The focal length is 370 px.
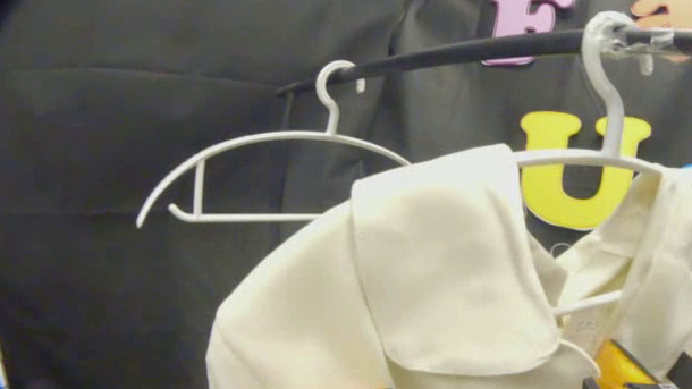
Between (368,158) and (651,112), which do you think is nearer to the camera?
(651,112)

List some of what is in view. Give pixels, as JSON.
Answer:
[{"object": "plain cream shirt", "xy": [441, 307]}]

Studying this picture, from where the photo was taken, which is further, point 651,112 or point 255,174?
point 255,174

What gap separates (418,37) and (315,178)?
62.6 centimetres

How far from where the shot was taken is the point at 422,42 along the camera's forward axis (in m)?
1.109

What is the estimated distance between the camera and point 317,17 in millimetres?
1071

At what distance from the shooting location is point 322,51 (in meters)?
1.095

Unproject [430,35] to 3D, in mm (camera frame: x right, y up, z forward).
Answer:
(239, 606, 1091)

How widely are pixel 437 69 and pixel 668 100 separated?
2.275 feet

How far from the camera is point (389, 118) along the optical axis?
1.145 m

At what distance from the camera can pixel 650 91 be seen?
1.913 feet

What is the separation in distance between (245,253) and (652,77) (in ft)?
3.989

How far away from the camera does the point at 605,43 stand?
14.4cm

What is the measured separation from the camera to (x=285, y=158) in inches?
42.87

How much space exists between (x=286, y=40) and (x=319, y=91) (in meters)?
0.754

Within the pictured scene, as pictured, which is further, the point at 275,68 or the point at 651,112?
the point at 275,68

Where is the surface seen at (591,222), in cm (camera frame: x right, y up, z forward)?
(54.6, -7.2, 67.6)

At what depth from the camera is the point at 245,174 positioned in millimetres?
1042
